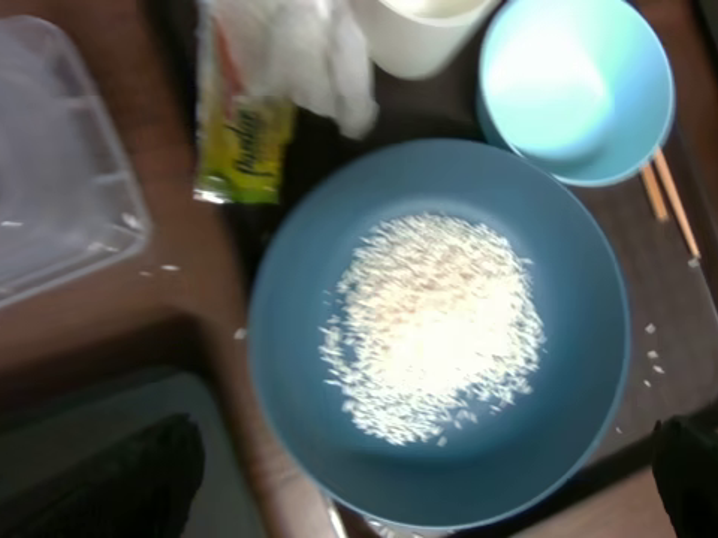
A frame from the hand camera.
in the photo, does the light-blue bowl seen at <578, 94> have to go down or up to get to the deep-blue plate seen at <450, 486>?

down

Hey, the gripper's getting a bit close to the light-blue bowl seen at <578, 94> — which way should it scoot sideways to line up?

right

To narrow the gripper's gap from the deep-blue plate seen at <450, 486>, is a move to the left or to the right needed?

right

Which way along the image's horizontal axis does the white cup need to go to meet the light-blue bowl seen at <578, 94>? Reply with left or right.

right

In the wrist camera image, which vertical direction is the deep-blue plate seen at <450, 486> from the white cup? Reply with down or up.

down

Does 15 centimeters of forward motion overshoot the light-blue bowl seen at <578, 94>, in terms of where the gripper's fingertips end up? Yes or no?

no

